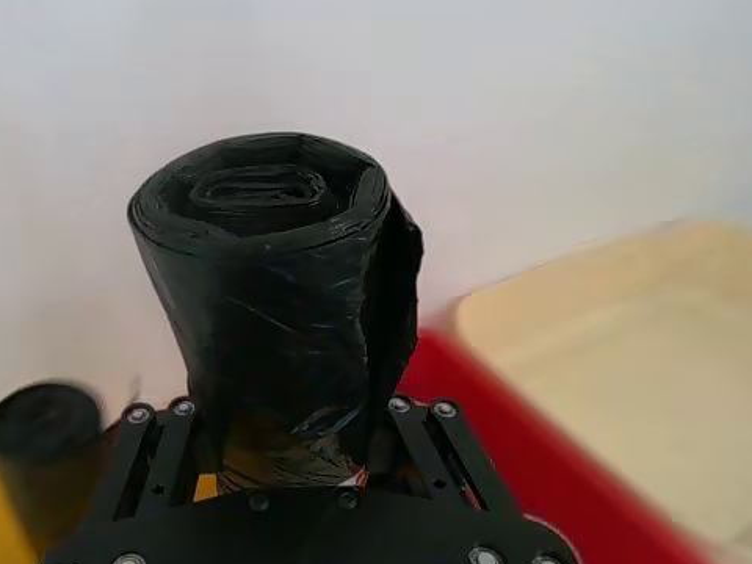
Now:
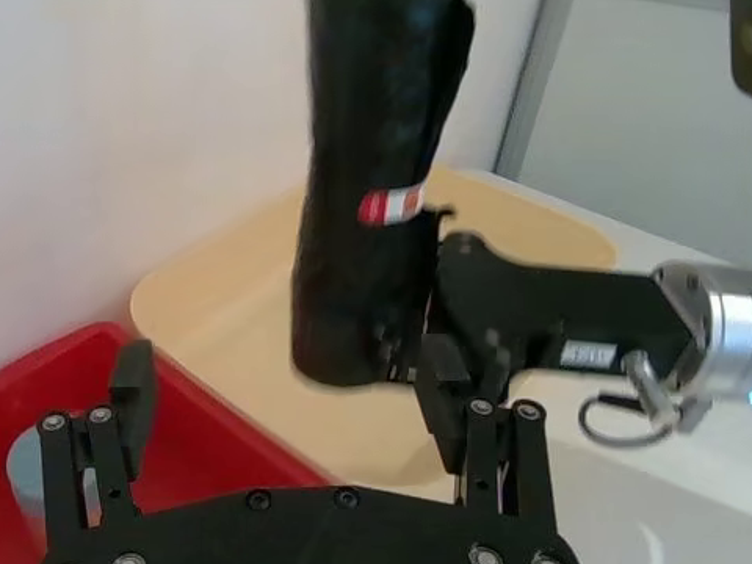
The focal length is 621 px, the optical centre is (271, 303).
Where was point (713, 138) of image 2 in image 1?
out of view
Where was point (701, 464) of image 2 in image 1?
out of view
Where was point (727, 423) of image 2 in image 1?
out of view
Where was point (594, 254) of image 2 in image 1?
out of view
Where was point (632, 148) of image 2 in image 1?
out of view
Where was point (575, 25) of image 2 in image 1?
out of view
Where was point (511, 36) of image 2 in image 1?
out of view
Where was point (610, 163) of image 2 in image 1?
out of view
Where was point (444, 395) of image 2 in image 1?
on the gripper
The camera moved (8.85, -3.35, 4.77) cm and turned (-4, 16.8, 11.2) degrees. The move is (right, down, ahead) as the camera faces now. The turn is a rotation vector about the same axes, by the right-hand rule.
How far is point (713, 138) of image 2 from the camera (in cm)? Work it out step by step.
In image 1: out of view, so can't triangulate
Depth ~ 74.1 cm
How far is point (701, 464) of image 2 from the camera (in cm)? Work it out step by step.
In image 1: out of view, so can't triangulate
Depth ~ 43.1 cm
